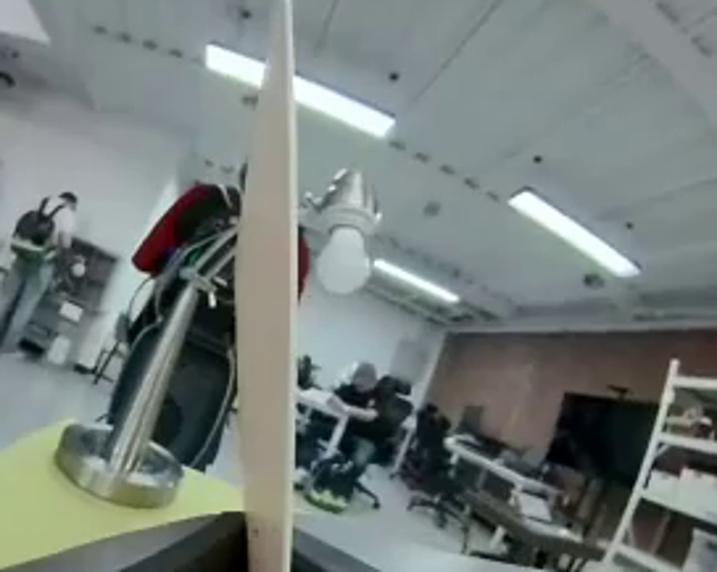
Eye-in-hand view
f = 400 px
Quick one: how much further out is the spot at pixel x=72, y=170 than the spot at pixel x=96, y=499? [meters] A rough figure will do.
Answer:
3.1 m
What's the depth to the spot at pixel x=6, y=19? [meters] A rough figure will do.
Answer:
2.3 m
Is the spot at pixel x=581, y=254 more in the foreground than the spot at pixel x=351, y=88?
Answer:
no
